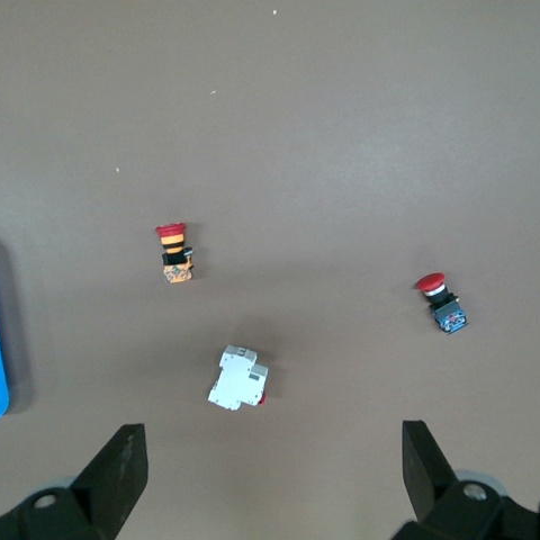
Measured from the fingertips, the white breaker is 440 millimeters away.
